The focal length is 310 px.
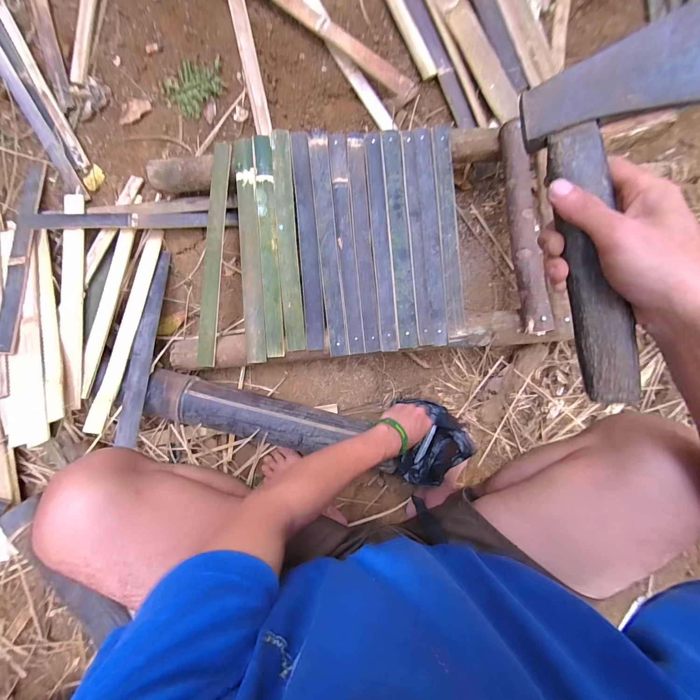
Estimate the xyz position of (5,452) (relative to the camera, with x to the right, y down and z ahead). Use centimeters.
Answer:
(-68.0, 20.2, 61.9)

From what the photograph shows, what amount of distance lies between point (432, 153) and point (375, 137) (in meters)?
0.11

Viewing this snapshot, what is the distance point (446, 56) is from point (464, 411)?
2.480ft

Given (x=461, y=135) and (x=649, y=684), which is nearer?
(x=649, y=684)

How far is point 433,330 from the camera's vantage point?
58.3 cm

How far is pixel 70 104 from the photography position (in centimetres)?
63.9

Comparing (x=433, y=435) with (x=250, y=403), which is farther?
(x=433, y=435)

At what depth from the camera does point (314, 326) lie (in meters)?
0.58

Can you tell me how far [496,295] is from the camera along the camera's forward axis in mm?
682

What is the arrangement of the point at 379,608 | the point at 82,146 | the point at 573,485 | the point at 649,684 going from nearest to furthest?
the point at 649,684
the point at 379,608
the point at 573,485
the point at 82,146

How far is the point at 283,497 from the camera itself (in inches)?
13.25

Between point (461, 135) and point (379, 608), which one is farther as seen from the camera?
point (461, 135)

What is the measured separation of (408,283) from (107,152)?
683 millimetres

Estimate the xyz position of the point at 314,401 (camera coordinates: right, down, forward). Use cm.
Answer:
(-7.7, 11.2, 68.6)

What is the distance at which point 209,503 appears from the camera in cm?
36.6

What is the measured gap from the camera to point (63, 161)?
62.9cm

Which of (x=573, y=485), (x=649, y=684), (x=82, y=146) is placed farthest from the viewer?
(x=82, y=146)

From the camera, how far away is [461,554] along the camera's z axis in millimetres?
345

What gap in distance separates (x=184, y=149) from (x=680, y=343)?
33.23 inches

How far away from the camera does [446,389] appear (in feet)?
2.29

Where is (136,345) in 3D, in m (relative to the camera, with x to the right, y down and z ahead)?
(-0.396, -0.008, 0.580)

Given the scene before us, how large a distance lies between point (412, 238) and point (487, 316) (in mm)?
205

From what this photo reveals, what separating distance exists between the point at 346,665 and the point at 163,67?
978mm
